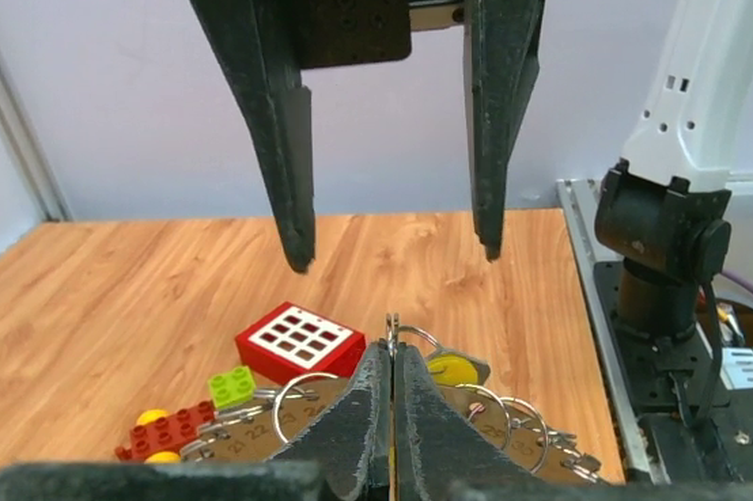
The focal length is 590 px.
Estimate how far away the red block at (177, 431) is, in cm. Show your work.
Real size ~ 7.1 cm
Edges: (115, 454), (212, 419)
Size in the image = sqrt((212 - 115)**2 + (454 - 419)**2) = 103 px
Depth = focal length * real size / size in the image = 590 * 7.1 / 103 = 40.7 cm
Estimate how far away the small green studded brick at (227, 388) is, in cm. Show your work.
Real size ~ 3.2 cm
Edges: (211, 395), (253, 379)
Size in the image = sqrt((253 - 211)**2 + (395 - 379)**2) = 45 px
Depth = focal length * real size / size in the image = 590 * 3.2 / 45 = 42.0 cm
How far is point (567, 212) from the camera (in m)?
0.704
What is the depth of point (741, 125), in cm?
70.5
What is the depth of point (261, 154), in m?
0.152
